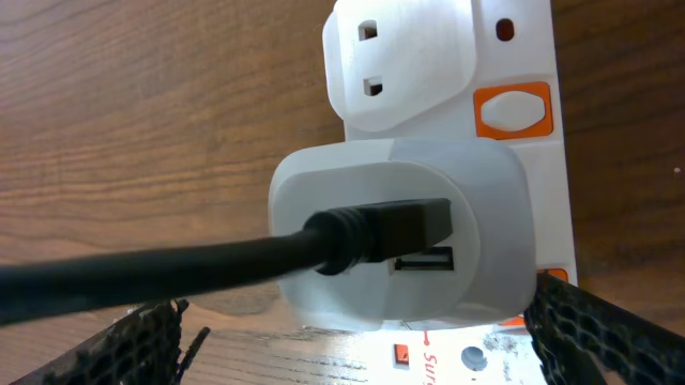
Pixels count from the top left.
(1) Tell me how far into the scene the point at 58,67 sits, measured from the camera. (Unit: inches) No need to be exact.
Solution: It's 9 inches away.
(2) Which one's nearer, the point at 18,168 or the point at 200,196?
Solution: I'd say the point at 200,196.
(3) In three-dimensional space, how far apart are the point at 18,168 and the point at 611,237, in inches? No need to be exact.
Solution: My estimate is 14 inches.
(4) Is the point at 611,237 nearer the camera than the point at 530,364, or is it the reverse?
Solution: The point at 530,364.
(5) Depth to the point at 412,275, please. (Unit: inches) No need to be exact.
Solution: 3 inches.
